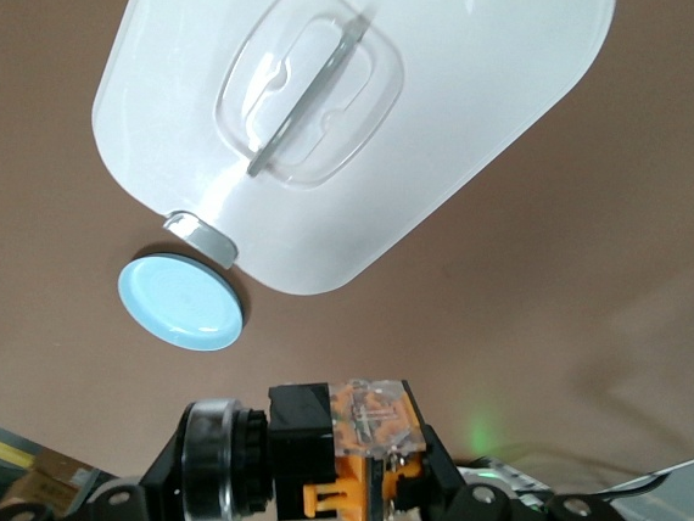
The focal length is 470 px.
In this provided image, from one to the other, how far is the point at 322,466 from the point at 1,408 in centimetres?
125.5

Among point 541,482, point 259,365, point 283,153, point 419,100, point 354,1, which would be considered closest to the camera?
point 354,1

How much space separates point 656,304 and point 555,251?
0.144 metres

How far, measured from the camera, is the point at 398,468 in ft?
0.382

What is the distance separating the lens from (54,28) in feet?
1.515

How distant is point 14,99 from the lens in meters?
0.523

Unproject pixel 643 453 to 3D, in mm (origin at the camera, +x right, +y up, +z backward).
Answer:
(459, -299, -726)

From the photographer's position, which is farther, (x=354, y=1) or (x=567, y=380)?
(x=567, y=380)

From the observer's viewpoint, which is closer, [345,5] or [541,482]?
[345,5]

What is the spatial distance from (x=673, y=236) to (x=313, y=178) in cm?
39.0

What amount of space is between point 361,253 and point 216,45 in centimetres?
18.1

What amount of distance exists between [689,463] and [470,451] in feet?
1.063

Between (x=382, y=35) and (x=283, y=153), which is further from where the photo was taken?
(x=283, y=153)

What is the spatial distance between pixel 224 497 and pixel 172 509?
13 mm

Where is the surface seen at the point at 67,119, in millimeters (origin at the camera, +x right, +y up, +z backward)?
(-317, 160, -528)

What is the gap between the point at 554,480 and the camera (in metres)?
0.818

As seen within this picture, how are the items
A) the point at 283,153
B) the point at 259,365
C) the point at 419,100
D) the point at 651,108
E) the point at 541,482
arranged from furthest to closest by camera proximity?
the point at 541,482 → the point at 259,365 → the point at 651,108 → the point at 283,153 → the point at 419,100

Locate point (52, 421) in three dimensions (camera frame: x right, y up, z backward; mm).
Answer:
(-669, -367, -1042)

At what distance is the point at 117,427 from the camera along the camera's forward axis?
0.999 m

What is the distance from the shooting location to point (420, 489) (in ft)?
0.371

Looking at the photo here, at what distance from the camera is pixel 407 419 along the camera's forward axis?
0.126m

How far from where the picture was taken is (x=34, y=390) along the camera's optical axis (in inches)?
37.92

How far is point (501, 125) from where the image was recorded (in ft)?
0.978
